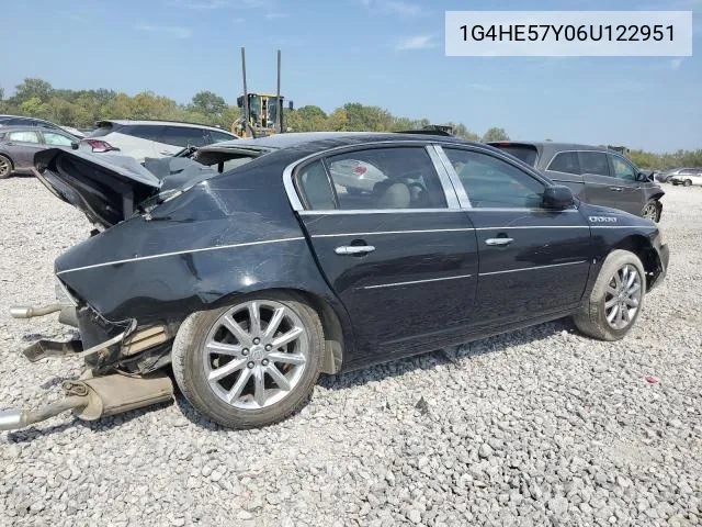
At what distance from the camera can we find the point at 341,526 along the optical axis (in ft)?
7.29

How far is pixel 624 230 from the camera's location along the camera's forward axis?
4.27 metres

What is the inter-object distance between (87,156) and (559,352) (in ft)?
11.4

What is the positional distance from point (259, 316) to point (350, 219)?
74 centimetres

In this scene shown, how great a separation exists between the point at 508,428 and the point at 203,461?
165cm

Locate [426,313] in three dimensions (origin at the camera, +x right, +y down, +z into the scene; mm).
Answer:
(464, 308, 3230)

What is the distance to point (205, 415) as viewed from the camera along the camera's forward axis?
274 cm

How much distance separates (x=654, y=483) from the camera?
2516 millimetres

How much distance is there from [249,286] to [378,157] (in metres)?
1.22

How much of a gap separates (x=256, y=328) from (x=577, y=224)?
2590 millimetres

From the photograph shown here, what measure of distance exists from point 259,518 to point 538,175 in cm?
307

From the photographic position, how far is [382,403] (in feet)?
10.4

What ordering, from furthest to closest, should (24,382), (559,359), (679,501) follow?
(559,359) > (24,382) > (679,501)

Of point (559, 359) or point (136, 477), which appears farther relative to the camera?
point (559, 359)

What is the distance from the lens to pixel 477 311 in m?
3.47

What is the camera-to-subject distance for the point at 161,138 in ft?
38.1

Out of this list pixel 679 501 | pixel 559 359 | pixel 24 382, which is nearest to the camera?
pixel 679 501

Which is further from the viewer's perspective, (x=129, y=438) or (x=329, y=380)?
(x=329, y=380)

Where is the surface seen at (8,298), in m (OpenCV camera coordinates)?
(-3.21, 0.32, 4.90)

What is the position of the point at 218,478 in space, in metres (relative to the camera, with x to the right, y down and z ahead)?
(-0.63, 1.02, 2.48)

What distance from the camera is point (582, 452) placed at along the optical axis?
2740mm

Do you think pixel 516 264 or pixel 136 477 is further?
pixel 516 264

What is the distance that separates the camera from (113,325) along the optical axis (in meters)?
2.56
